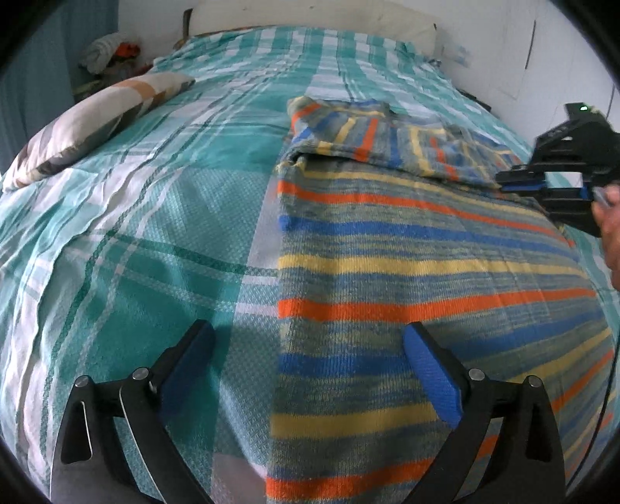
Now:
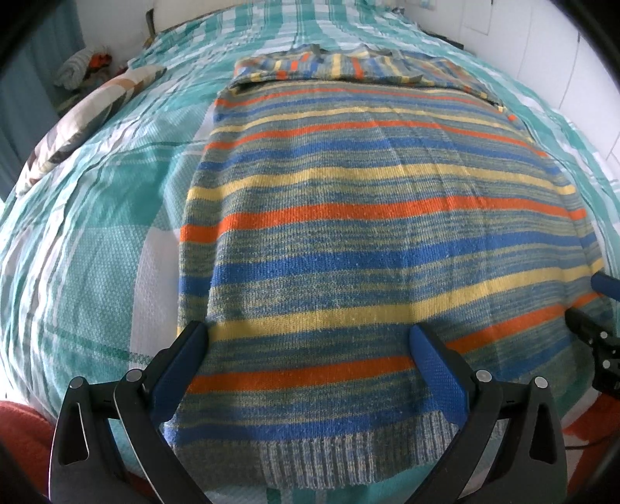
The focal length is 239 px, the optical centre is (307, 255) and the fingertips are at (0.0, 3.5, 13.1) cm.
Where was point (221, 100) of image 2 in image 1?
[289, 184]
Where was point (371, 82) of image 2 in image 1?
[467, 194]
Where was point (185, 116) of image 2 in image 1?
[229, 193]
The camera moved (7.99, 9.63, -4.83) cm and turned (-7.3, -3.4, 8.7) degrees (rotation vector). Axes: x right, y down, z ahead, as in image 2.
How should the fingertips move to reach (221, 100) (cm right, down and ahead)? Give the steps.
Same point in image 1: (289, 184)
Lens distortion: too large to triangulate
Depth ≈ 21.0 cm
Right of the camera ≈ -9.4 cm
Down from the camera ≈ -17.1 cm
Offset = (right, down, depth) − fingertips = (-9.4, -17.1, 21.0) − (0.0, 3.5, 13.1) = (-9.4, -20.6, 7.9) cm
Is that point where the fingertips would close? no
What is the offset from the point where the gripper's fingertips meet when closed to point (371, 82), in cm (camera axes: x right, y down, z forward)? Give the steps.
Same point in image 1: (467, 194)
Lens distortion: too large to triangulate
Depth ≈ 22.0 cm
Right of the camera ≈ 7.6 cm
Down from the camera ≈ -20.3 cm
Offset = (right, down, depth) − fingertips = (7.6, -20.3, 22.0) − (0.0, 3.5, 13.1) = (7.6, -23.8, 8.9) cm
Is that point where the fingertips would close? no
